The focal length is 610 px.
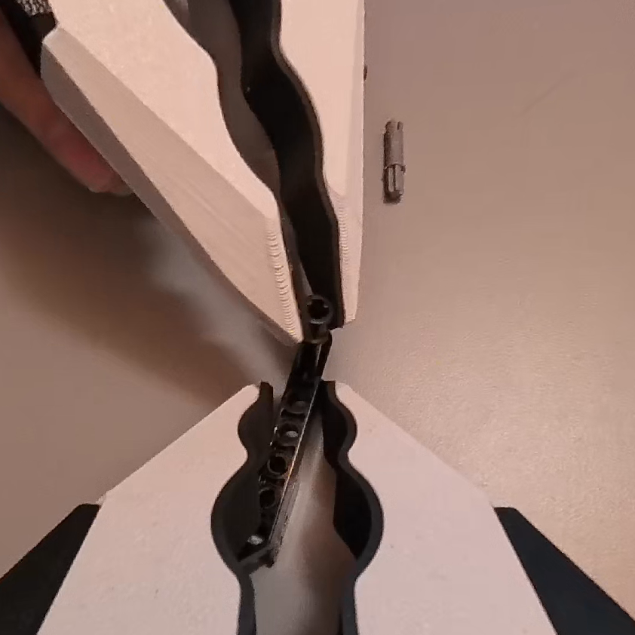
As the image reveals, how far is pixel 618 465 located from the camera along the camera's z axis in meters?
0.143

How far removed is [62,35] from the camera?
104 mm

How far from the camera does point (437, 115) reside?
0.194 m

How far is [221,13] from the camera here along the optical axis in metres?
0.146

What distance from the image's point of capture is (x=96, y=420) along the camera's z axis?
0.513 ft

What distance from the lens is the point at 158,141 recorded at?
0.110 m

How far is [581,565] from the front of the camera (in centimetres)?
13.3
